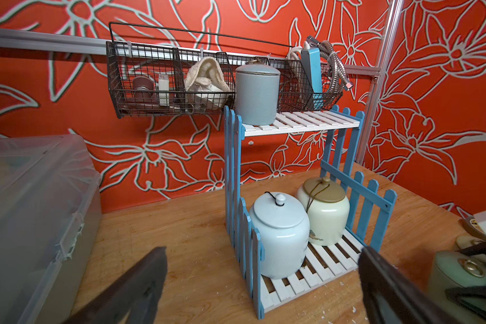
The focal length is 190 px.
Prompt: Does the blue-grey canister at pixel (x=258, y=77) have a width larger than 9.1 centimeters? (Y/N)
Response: N.

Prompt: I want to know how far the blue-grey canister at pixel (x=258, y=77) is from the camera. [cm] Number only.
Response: 30.9

